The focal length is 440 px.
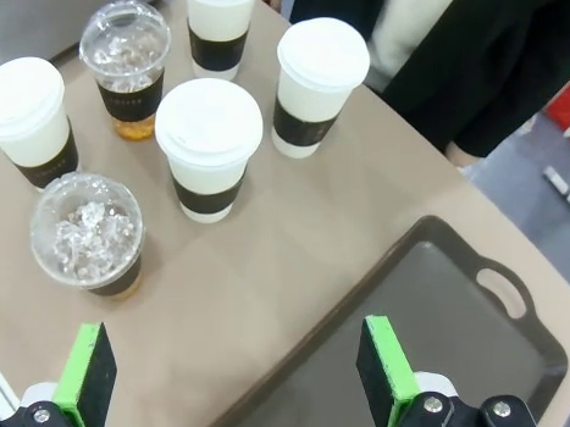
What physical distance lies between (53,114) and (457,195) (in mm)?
487

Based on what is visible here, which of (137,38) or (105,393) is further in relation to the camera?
(137,38)

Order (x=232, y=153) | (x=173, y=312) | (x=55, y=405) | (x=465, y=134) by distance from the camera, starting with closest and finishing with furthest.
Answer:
(x=55, y=405), (x=232, y=153), (x=173, y=312), (x=465, y=134)

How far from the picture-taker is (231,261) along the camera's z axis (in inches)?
18.77

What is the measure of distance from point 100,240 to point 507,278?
450 millimetres

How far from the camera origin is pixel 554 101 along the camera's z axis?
73.57 inches

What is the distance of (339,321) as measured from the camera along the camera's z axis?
1.510ft

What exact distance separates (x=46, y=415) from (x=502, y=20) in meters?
0.53

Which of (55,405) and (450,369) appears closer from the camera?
(55,405)

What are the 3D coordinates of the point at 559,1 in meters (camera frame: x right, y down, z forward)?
(0.320, -0.242, 0.401)

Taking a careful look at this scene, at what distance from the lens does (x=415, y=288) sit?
497 mm

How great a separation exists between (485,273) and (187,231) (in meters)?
0.37

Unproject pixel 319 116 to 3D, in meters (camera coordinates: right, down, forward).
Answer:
(0.035, -0.100, 0.448)

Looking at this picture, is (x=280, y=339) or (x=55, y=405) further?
(x=280, y=339)

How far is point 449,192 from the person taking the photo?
560mm

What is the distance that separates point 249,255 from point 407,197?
213 mm

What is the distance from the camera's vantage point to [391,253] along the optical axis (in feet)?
1.57

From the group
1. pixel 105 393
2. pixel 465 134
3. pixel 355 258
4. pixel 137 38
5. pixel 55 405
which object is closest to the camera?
pixel 55 405

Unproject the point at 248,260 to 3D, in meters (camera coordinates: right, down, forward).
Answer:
(-0.040, 0.051, 0.481)

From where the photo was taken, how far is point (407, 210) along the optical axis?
1.767ft

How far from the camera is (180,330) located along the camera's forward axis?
439 mm

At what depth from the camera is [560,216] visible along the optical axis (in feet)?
5.82

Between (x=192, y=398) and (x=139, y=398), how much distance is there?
0.05 m
